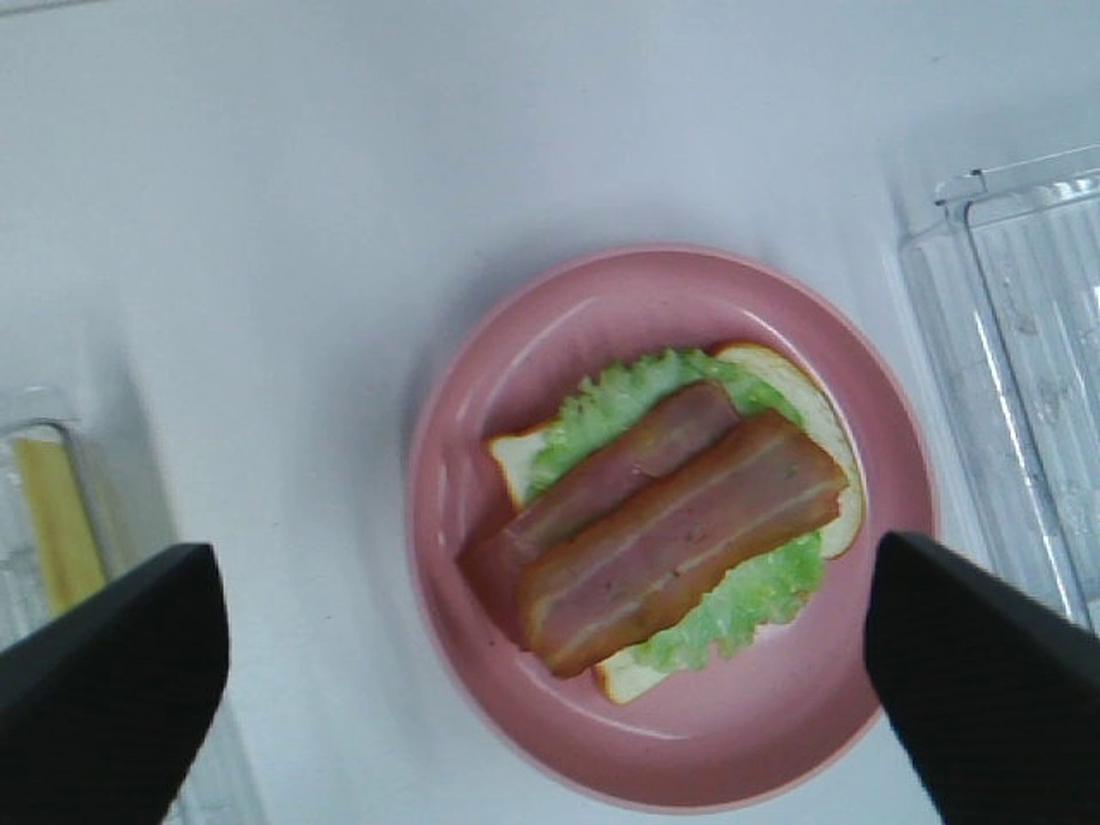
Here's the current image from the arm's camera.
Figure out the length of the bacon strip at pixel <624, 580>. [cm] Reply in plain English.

The physical length of the bacon strip at pixel <624, 580> comes to roughly 13.3 cm.

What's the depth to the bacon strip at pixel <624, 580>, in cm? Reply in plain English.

The bacon strip at pixel <624, 580> is at a depth of 30.1 cm.

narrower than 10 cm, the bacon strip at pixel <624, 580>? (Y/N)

Y.

